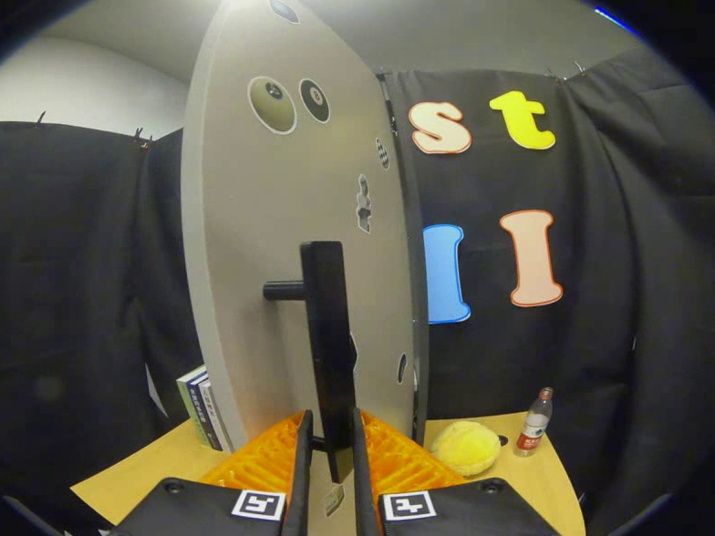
> Estimate the camera's range to the bottle at pixel (533, 423). Answer in centimeters. Format: JSON
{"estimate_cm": 47.8}
> What's the distance between the yellow ball at pixel (466, 448) and the bottle at pixel (533, 423), in centimeters? Format: JSON
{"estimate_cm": 16.3}
> I need to know if the surface at (143, 418) is closer than 51 centimeters to the camera. Format: JSON
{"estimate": false}
> What's the spatial distance between the surface at (137, 424) and the surface at (215, 211), in centimeters? Format: JSON
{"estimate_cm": 124.6}
> Please identify which of the surface at (527, 137) and the yellow ball at pixel (466, 448) is nearest the camera. Format: JSON
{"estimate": "yellow ball at pixel (466, 448)"}
> Depth to the surface at (518, 254), please. Answer in centimeters. Format: JSON
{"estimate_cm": 72.2}
